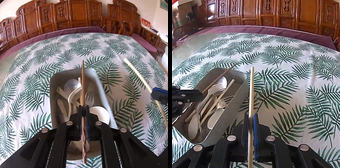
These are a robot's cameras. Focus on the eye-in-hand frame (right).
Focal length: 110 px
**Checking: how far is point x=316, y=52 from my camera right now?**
17.6 in

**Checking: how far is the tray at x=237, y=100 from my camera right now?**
9.4 in

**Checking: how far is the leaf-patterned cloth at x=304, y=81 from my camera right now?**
12.5 in

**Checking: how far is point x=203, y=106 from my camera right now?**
9.7 in

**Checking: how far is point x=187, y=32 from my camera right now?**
55.4 in

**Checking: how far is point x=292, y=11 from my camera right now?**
37.3 in

